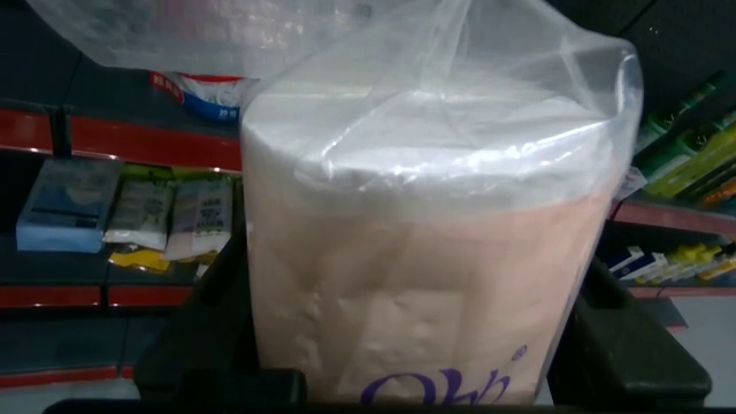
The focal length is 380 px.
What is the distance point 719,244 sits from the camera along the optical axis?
120.0cm

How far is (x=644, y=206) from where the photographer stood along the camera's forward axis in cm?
74.6

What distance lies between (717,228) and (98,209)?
1.342 metres

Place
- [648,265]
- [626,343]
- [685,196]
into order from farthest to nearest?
1. [648,265]
2. [685,196]
3. [626,343]

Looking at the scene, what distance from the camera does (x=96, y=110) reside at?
0.378m

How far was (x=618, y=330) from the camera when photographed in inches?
2.93

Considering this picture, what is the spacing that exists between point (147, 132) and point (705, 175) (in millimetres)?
998

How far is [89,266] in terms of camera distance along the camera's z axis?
0.675 metres

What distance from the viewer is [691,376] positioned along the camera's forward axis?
66 mm

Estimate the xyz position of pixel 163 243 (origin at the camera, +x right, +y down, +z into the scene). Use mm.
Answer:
(-371, 69, 712)

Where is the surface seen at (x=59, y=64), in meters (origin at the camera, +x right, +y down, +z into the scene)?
(-0.312, -0.146, 0.394)

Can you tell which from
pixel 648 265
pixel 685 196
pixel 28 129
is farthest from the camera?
pixel 648 265

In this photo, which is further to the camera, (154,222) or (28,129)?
(154,222)

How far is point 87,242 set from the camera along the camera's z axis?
671mm

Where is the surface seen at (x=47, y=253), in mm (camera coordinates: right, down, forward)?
(-541, 82, 658)

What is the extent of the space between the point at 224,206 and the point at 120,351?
534 mm

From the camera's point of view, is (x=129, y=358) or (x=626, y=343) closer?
(x=626, y=343)

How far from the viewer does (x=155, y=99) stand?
0.412 m

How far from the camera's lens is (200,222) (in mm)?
726

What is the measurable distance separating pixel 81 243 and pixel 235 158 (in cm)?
44.1

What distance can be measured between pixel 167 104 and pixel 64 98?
8.9cm

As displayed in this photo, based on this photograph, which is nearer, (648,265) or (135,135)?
(135,135)

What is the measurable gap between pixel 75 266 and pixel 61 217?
0.087m
